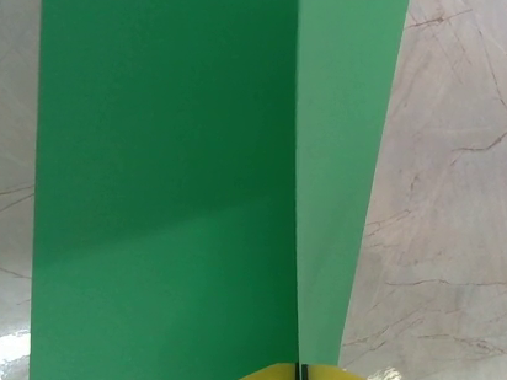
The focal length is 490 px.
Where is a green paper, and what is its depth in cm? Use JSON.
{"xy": [187, 22], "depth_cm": 11.4}
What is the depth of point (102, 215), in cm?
11.7
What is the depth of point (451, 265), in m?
0.187
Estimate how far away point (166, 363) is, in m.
0.137
